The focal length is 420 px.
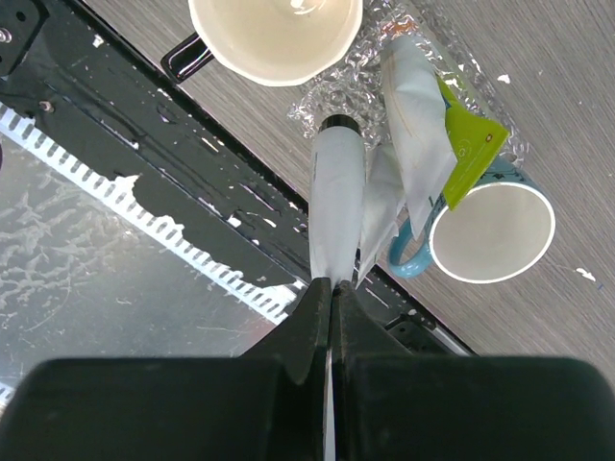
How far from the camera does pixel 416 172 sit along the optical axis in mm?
197

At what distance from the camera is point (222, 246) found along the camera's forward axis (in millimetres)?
417

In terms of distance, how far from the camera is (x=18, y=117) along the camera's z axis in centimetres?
35.9

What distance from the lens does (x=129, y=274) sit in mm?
444

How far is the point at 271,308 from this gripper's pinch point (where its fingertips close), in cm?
32.2

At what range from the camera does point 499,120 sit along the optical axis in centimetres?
33.1

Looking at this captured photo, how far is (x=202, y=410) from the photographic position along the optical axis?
0.103ft

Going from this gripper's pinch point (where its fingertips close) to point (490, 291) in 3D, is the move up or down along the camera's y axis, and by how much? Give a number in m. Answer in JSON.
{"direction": "down", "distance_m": 0.046}

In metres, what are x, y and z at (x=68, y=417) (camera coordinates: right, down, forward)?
(-0.018, 0.014, 0.032)

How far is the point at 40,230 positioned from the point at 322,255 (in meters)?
0.38

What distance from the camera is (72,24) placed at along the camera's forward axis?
31.8 centimetres

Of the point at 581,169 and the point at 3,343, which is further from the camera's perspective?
the point at 3,343

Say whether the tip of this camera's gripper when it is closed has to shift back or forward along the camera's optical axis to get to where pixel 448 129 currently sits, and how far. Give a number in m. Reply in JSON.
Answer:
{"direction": "forward", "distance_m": 0.070}

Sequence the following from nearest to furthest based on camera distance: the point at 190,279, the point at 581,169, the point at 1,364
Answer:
the point at 581,169 → the point at 190,279 → the point at 1,364

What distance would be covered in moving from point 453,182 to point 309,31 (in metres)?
0.11

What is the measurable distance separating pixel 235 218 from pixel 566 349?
1.360 feet

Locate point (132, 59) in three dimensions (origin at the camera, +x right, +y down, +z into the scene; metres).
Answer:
(-0.136, -0.133, 0.333)

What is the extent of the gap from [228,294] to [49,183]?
19.4cm

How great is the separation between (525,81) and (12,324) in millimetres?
584

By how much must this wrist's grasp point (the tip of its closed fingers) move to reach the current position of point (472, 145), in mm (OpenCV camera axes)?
(74, -62, 52)

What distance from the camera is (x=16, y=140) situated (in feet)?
1.22

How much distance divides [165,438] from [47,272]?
49.2cm

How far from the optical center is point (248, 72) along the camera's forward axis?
0.705 ft

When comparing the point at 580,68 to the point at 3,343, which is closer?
the point at 580,68

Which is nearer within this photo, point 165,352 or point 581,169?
point 581,169

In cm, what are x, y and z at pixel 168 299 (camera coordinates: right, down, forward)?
(-14.9, 7.4, 46.0)

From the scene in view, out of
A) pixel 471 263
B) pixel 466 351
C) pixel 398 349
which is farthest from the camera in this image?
pixel 466 351
